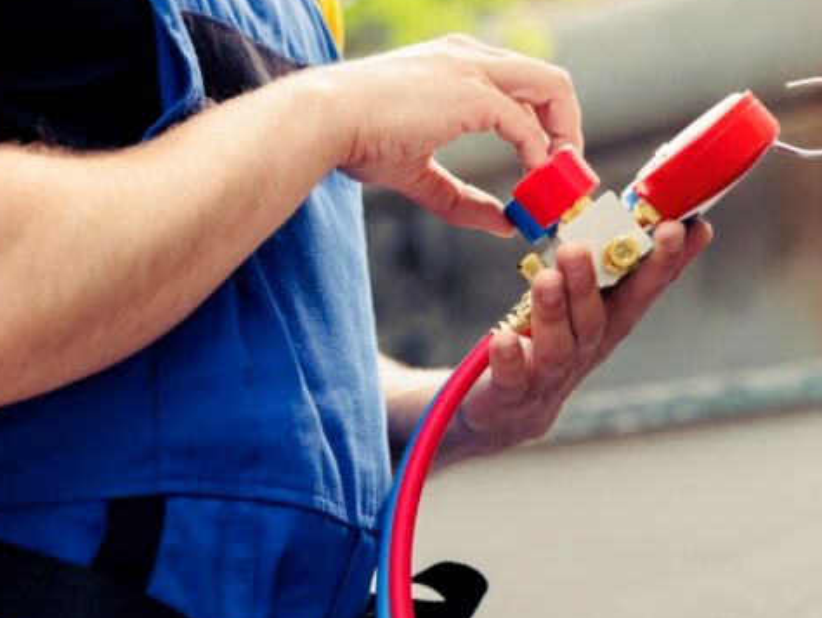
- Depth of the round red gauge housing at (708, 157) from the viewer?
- 1451 mm
